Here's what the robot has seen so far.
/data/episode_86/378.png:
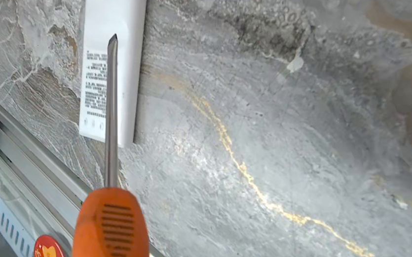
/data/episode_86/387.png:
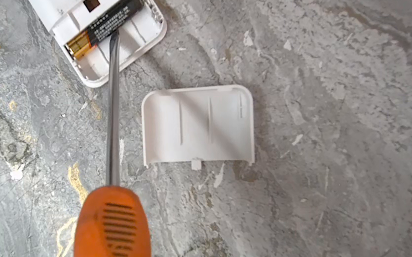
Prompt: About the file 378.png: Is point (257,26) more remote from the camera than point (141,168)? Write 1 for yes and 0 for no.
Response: 0

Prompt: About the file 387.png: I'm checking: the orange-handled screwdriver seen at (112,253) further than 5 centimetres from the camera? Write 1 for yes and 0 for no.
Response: 1

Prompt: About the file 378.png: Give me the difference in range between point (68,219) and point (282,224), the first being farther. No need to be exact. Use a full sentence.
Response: Subtracting the depth of point (282,224) from that of point (68,219) gives 8 centimetres.

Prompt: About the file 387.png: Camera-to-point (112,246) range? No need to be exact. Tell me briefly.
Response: The z-distance from the camera to point (112,246) is 8 centimetres.

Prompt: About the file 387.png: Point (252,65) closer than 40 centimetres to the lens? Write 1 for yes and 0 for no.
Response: 1

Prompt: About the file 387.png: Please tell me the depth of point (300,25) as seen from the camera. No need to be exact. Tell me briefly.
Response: In camera coordinates, point (300,25) has a depth of 19 centimetres.

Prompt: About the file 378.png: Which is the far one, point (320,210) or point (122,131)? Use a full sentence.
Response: In terms of distance to the camera, between point (320,210) and point (122,131) the larger belongs to point (122,131).

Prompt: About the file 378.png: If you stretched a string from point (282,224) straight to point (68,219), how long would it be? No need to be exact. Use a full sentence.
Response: The direct distance between point (282,224) and point (68,219) works out to 19 centimetres.

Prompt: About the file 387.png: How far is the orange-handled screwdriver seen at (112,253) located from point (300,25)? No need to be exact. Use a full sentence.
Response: A straight line from the orange-handled screwdriver seen at (112,253) to point (300,25) would be 15 centimetres long.

